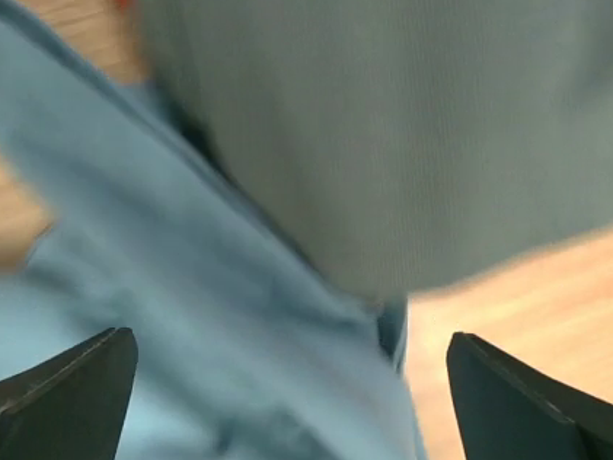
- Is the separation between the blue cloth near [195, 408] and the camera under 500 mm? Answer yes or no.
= Yes
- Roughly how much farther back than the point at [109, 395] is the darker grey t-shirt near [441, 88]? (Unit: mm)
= 48
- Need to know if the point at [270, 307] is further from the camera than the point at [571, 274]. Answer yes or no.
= No
